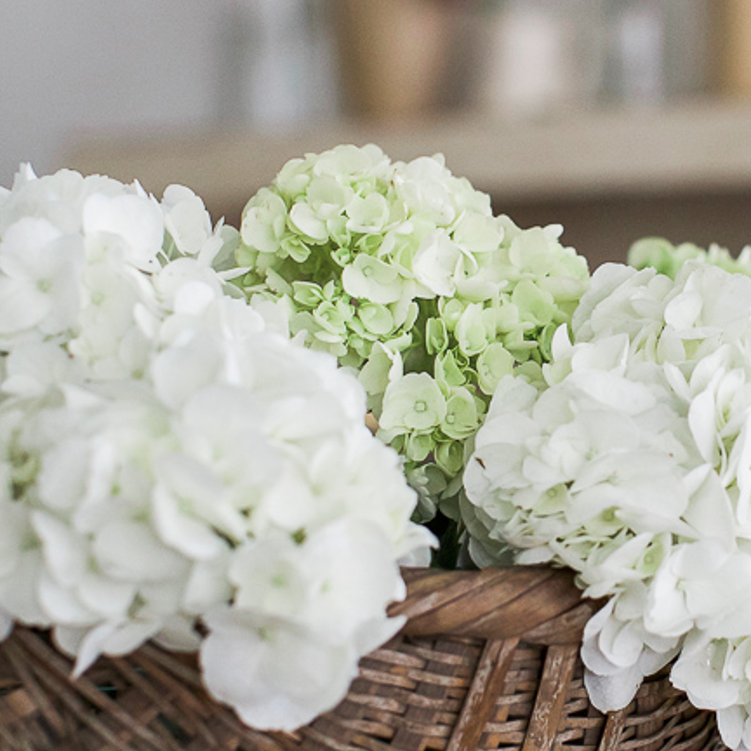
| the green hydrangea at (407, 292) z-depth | 100 cm |
